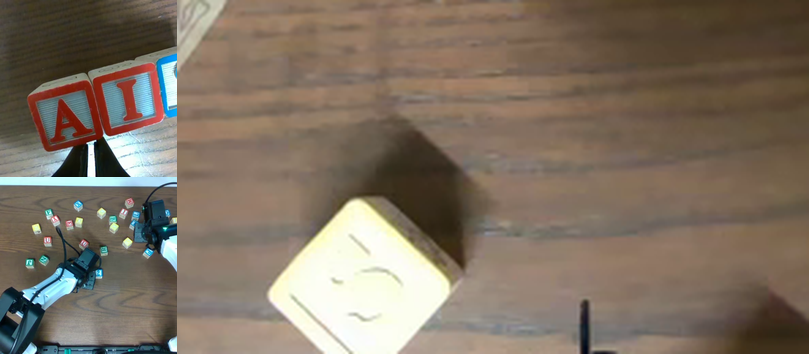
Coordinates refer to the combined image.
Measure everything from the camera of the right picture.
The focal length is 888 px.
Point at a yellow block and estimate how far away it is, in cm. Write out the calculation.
Position in the image: (369, 284)
Opposite edges: (314, 238), (414, 330)
Span in the image = √((414 − 314)² + (330 − 238)²) = 136 px
True span ≈ 3.0 cm
Distance = focal length × true span / span in the image = 888 × 3.0 / 136 = 19.6 cm
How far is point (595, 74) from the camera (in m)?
0.228
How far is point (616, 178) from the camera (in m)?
0.225
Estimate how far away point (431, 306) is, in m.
0.193
